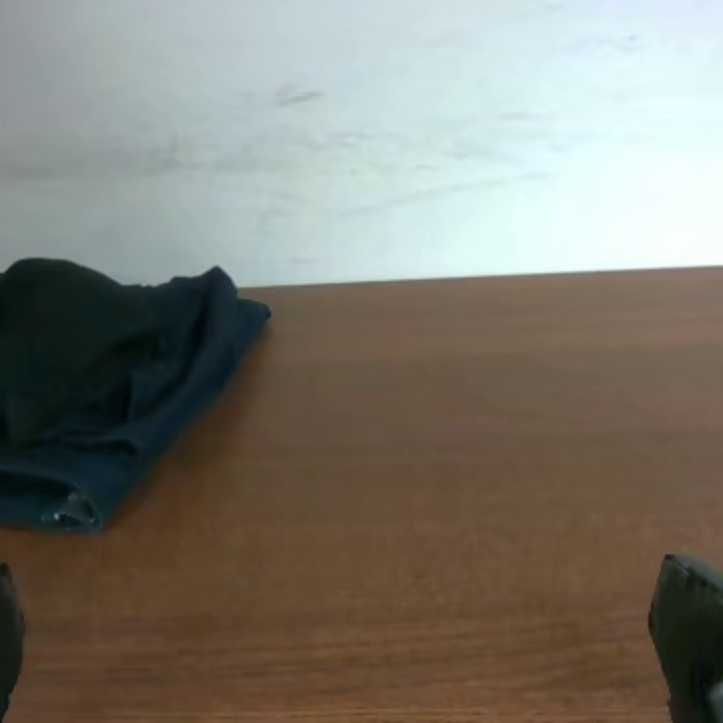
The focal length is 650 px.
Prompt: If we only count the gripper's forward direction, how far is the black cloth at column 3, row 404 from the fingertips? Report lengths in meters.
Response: 0.257 m

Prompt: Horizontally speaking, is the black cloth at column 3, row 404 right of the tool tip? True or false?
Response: false

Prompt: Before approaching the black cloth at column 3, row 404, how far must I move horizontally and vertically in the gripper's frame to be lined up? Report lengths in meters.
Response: left 0.197 m, down 0.116 m

